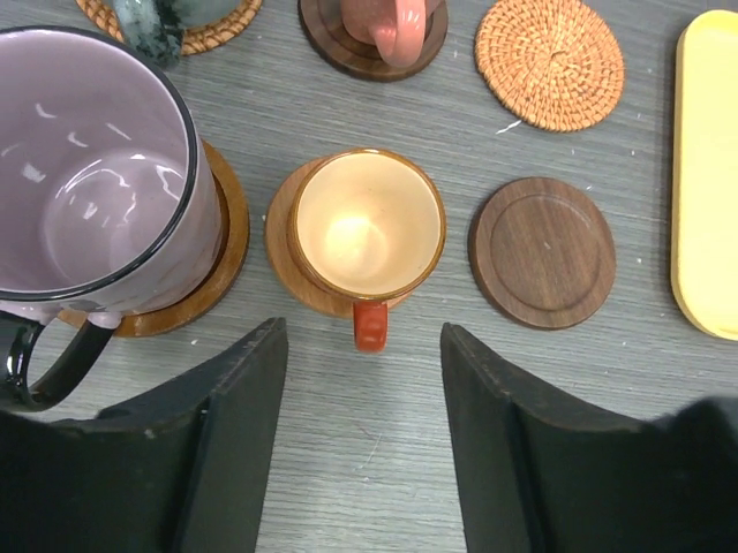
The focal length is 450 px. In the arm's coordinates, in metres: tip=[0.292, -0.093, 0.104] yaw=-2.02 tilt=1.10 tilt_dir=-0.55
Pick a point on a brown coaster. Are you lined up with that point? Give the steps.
Brown coaster: pixel (549, 57)
Going straight down, the gripper lands at: (331, 345)
Offset right in the picture: about 0.130 m
Offset up in the picture: about 0.179 m
Picture right, in the arm's axes = (cos(yaw), sin(yaw)) = (cos(-2.02), sin(-2.02)) = (-0.434, -0.901)
Picture up, in the arm's axes = (-sin(yaw), cos(yaw)) = (0.901, -0.434)
Move = offset right * picture right + offset up * picture up = 0.130 * (-0.434, -0.901) + 0.179 * (0.901, -0.434) = (0.105, -0.195) m
Target = tip + move = (0.292, -0.093) + (0.105, -0.195) = (0.397, -0.288) m
Length of the move = sqrt(0.105^2 + (-0.195)^2) = 0.221 m
Lined up (within 0.02 m)? 0.221 >= 0.02, so no
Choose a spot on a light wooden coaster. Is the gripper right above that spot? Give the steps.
Light wooden coaster: pixel (275, 229)
Going straight down, the gripper lands at: (331, 345)
Offset right in the picture: about -0.032 m
Offset up in the picture: about 0.057 m
Picture right, in the arm's axes = (cos(yaw), sin(yaw)) = (cos(-2.02), sin(-2.02)) = (-0.434, -0.901)
Picture up, in the arm's axes = (-sin(yaw), cos(yaw)) = (0.901, -0.434)
Move = offset right * picture right + offset up * picture up = -0.032 * (-0.434, -0.901) + 0.057 * (0.901, -0.434) = (0.065, 0.004) m
Target = tip + move = (0.292, -0.093) + (0.065, 0.004) = (0.357, -0.089) m
Length of the move = sqrt(0.065^2 + 0.004^2) = 0.065 m
Lined up (within 0.02 m)? 0.065 >= 0.02, so no
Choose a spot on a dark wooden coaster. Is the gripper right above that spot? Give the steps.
Dark wooden coaster: pixel (542, 247)
Going straight down, the gripper lands at: (331, 345)
Offset right in the picture: about 0.118 m
Offset up in the picture: about 0.057 m
Picture right, in the arm's axes = (cos(yaw), sin(yaw)) = (cos(-2.02), sin(-2.02)) = (-0.434, -0.901)
Picture up, in the arm's axes = (-sin(yaw), cos(yaw)) = (0.901, -0.434)
Move = offset right * picture right + offset up * picture up = 0.118 * (-0.434, -0.901) + 0.057 * (0.901, -0.434) = (0.000, -0.131) m
Target = tip + move = (0.292, -0.093) + (0.000, -0.131) = (0.292, -0.224) m
Length of the move = sqrt(0.000^2 + (-0.131)^2) = 0.131 m
Lined up (within 0.02 m)? 0.131 >= 0.02, so no
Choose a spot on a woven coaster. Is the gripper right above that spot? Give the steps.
Woven coaster: pixel (201, 39)
Going straight down, the gripper lands at: (331, 345)
Offset right in the picture: about -0.077 m
Offset up in the picture: about 0.162 m
Picture right, in the arm's axes = (cos(yaw), sin(yaw)) = (cos(-2.02), sin(-2.02)) = (-0.434, -0.901)
Picture up, in the arm's axes = (-sin(yaw), cos(yaw)) = (0.901, -0.434)
Move = offset right * picture right + offset up * picture up = -0.077 * (-0.434, -0.901) + 0.162 * (0.901, -0.434) = (0.179, -0.001) m
Target = tip + move = (0.292, -0.093) + (0.179, -0.001) = (0.471, -0.094) m
Length of the move = sqrt(0.179^2 + (-0.001)^2) = 0.179 m
Lined up (within 0.02 m)? 0.179 >= 0.02, so no
